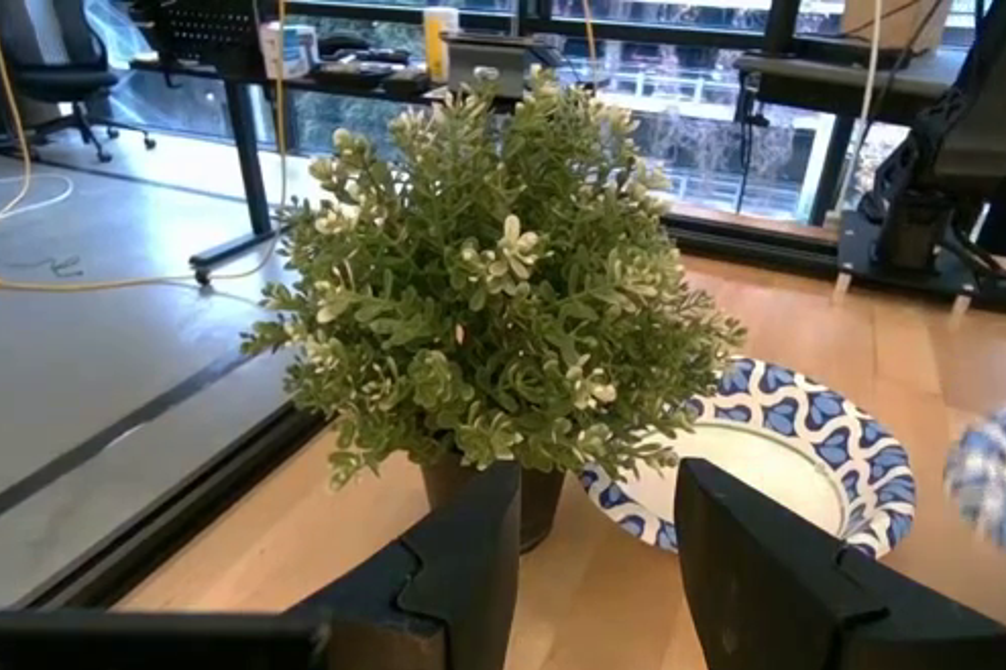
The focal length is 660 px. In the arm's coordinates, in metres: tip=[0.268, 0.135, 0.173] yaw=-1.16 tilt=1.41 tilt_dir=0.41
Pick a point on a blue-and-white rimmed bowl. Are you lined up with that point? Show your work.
Blue-and-white rimmed bowl: at (791, 438)
Going straight down, the gripper lands: below the picture
Error right in the picture ~ 0.159 m
Error up in the picture ~ 0.271 m
Picture right, in the arm's axes = (cos(yaw), sin(yaw)) = (cos(-1.16), sin(-1.16)) = (0.399, -0.917)
Picture up, in the arm's axes = (-sin(yaw), cos(yaw)) = (0.917, 0.399)
Move = error right * picture right + error up * picture up = 0.159 * (0.399, -0.917) + 0.271 * (0.917, 0.399) = (0.312, -0.038) m
Target = tip + move = (0.268, 0.135) + (0.312, -0.038) = (0.580, 0.097) m
Length of the move = sqrt(0.312**2 + (-0.038)**2) = 0.314 m
Lined up (within 0.02 m)? 0.314 >= 0.02, so no
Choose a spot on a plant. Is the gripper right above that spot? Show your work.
Plant: at (501, 332)
Going straight down, the gripper lands: below the picture
Error right in the picture ~ -0.024 m
Error up in the picture ~ 0.127 m
Picture right, in the arm's axes = (cos(yaw), sin(yaw)) = (cos(-1.16), sin(-1.16)) = (0.399, -0.917)
Picture up, in the arm's axes = (-sin(yaw), cos(yaw)) = (0.917, 0.399)
Move = error right * picture right + error up * picture up = -0.024 * (0.399, -0.917) + 0.127 * (0.917, 0.399) = (0.107, 0.073) m
Target = tip + move = (0.268, 0.135) + (0.107, 0.073) = (0.375, 0.208) m
Length of the move = sqrt(0.107**2 + 0.073**2) = 0.130 m
Lined up (within 0.02 m)? 0.130 >= 0.02, so no
